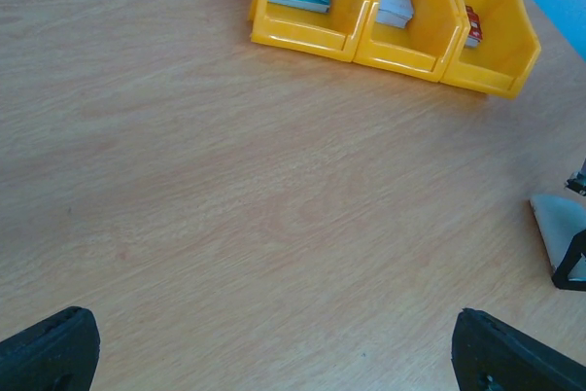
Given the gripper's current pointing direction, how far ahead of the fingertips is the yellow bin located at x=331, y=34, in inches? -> 15.1 in in the pointing direction.
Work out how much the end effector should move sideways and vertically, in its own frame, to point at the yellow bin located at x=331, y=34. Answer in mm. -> In the gripper frame, pointing the fingers straight at the yellow bin located at x=331, y=34 calls for a shift of 59 mm to the right and 48 mm up.
